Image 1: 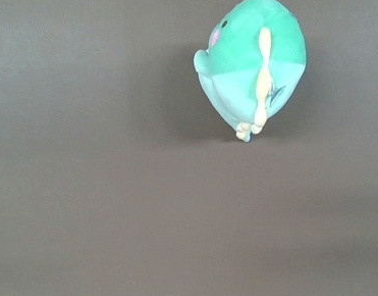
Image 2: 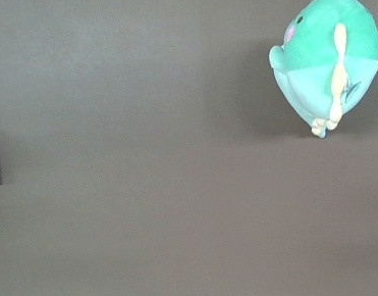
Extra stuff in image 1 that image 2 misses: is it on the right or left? right
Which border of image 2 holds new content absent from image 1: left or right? left
